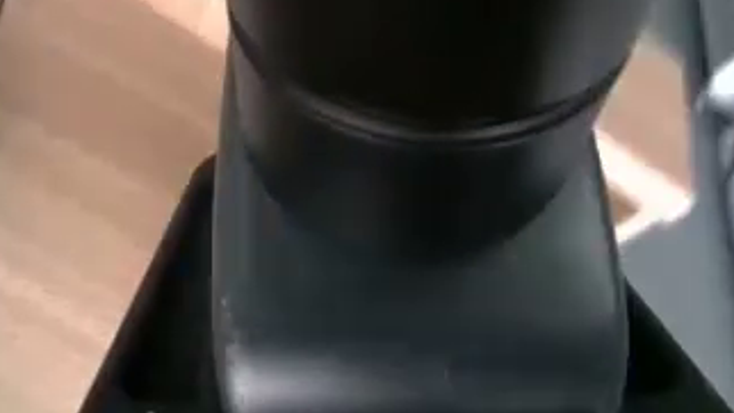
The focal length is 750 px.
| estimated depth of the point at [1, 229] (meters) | 0.572 |
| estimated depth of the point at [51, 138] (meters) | 0.633 |
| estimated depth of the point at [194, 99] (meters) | 0.742 |
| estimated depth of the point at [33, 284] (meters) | 0.569 |
